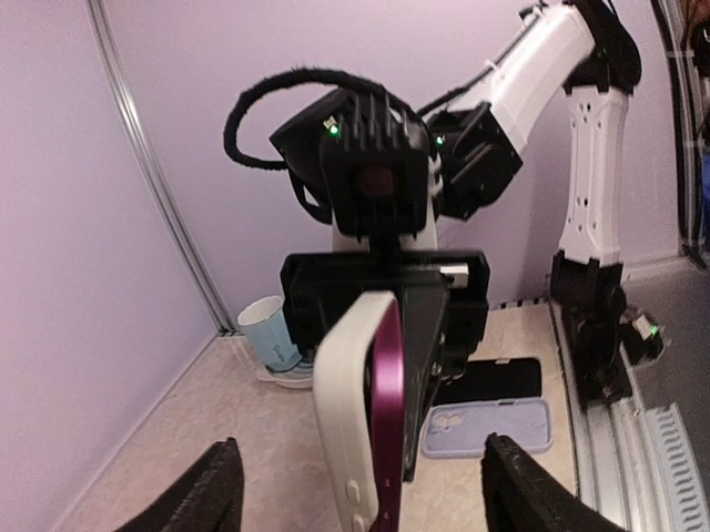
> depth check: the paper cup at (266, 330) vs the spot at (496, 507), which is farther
The paper cup at (266, 330)
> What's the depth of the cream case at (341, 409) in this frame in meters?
0.078 metres
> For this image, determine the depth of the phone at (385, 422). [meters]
0.080 metres
